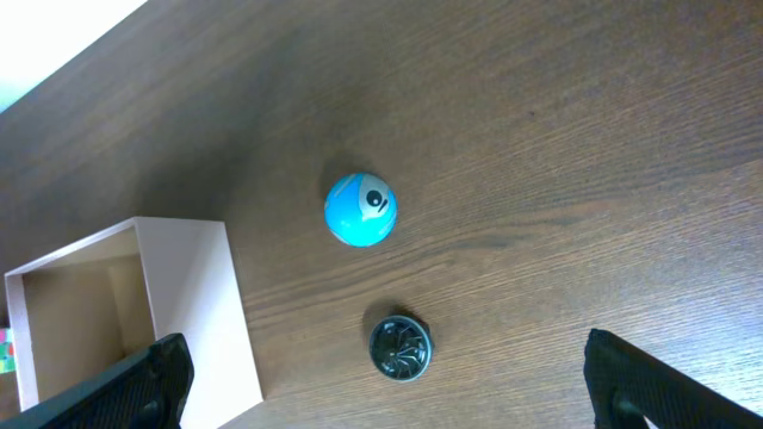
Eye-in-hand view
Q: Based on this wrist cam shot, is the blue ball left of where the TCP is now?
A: Yep.
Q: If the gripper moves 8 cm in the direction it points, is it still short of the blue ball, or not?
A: Yep.
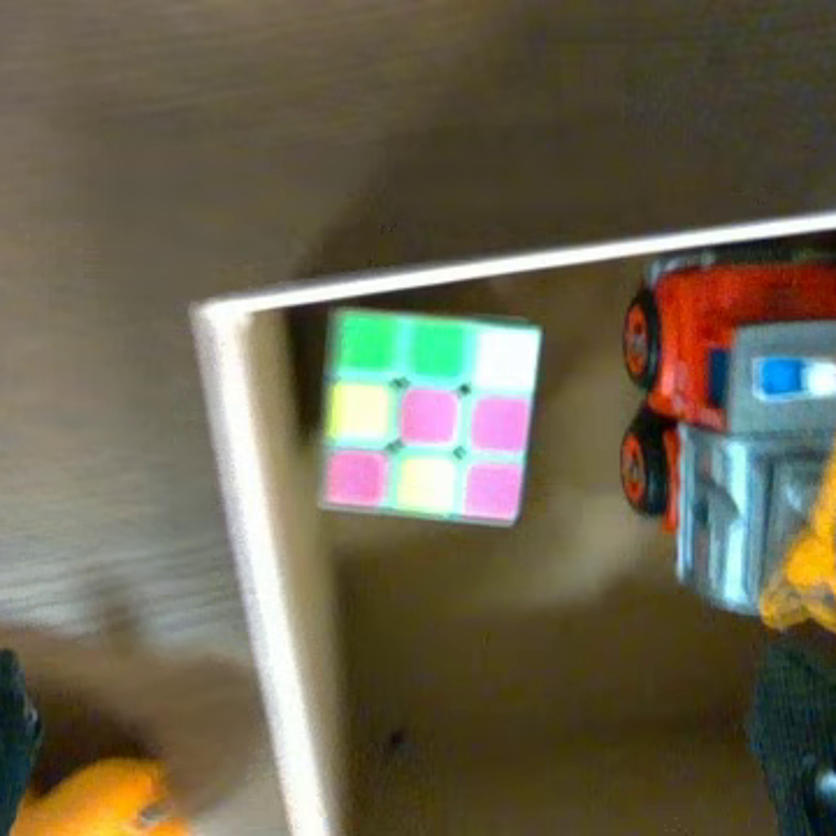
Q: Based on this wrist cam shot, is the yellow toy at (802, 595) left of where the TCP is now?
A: Nope.
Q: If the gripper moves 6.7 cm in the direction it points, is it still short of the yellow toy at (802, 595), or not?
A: Yep.
